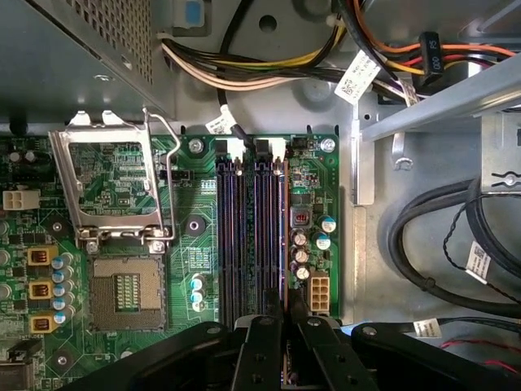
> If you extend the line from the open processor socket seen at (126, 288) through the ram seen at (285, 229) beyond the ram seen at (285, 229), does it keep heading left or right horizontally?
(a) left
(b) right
(b)
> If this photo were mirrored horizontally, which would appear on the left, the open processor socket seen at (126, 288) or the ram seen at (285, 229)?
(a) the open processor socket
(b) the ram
(b)
